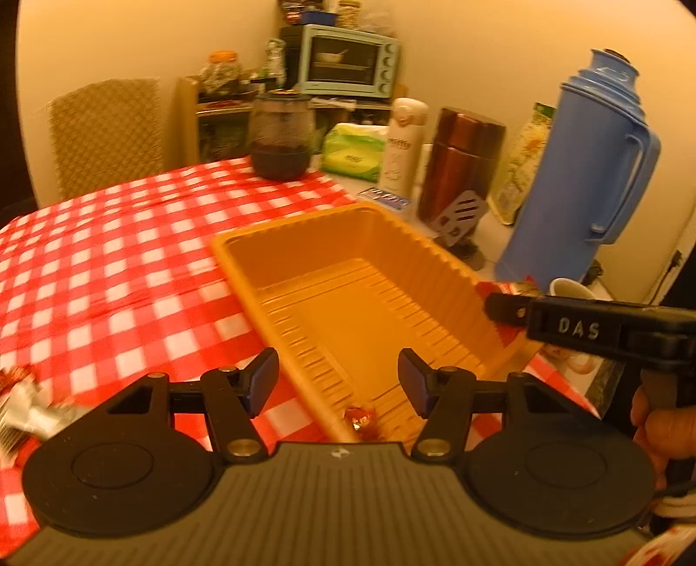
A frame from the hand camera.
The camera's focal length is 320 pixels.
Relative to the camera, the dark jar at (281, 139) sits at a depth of 53.9 cm.
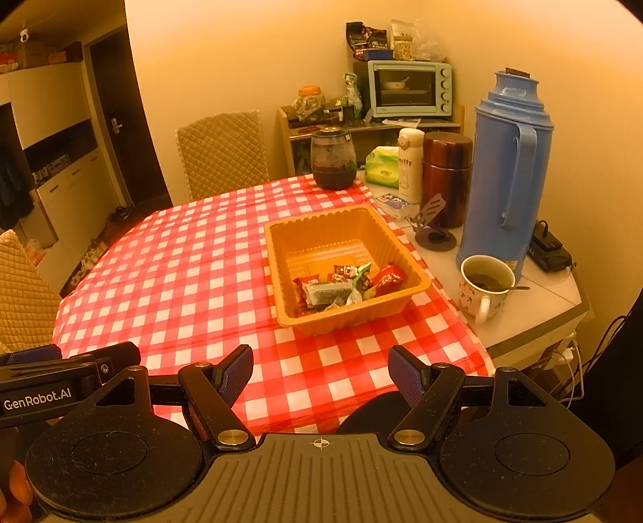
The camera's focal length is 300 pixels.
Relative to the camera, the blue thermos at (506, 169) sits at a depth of 33.8 cm.
